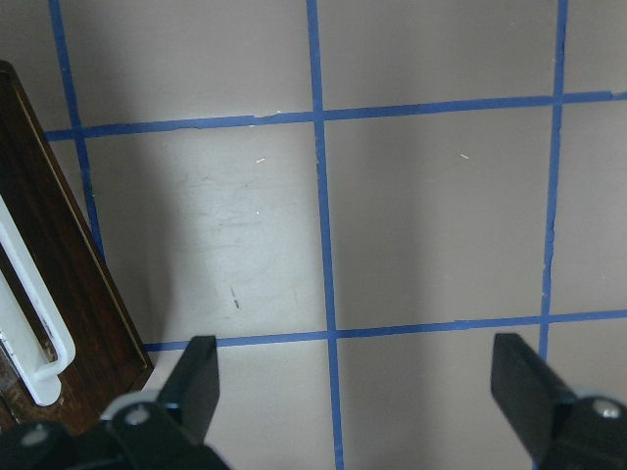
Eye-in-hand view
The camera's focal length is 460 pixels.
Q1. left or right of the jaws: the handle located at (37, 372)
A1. To grasp the handle located at (37, 372), the jaws have to slide left.

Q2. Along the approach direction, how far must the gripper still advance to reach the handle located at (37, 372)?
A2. Depth-wise, along the approach, the handle located at (37, 372) lies in front of the fingers by 14.5 centimeters.

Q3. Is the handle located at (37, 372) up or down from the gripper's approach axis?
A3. In the gripper's frame, pointing straight at the handle located at (37, 372) requires the gripper to move down.

